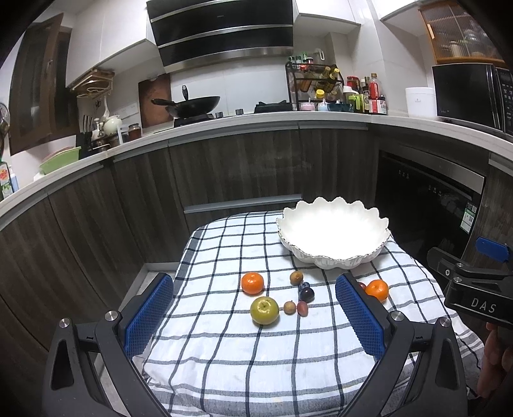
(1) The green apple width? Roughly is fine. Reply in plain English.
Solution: Roughly 5 cm.
